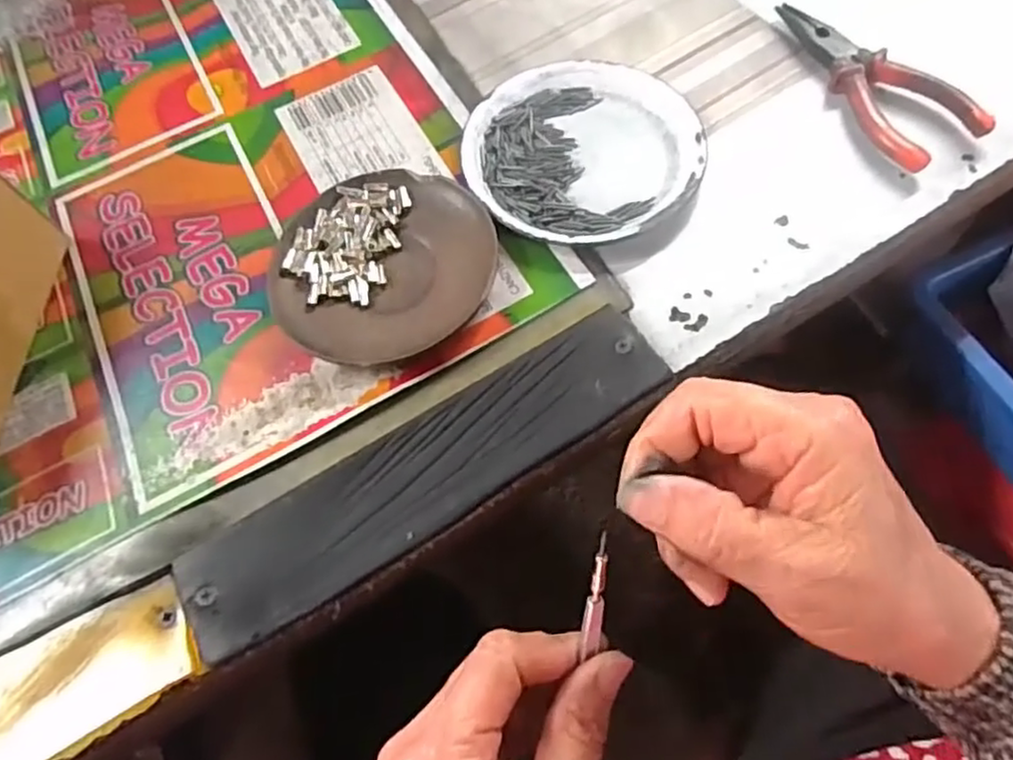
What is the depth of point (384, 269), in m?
0.35
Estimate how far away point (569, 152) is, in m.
0.38
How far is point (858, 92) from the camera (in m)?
0.40
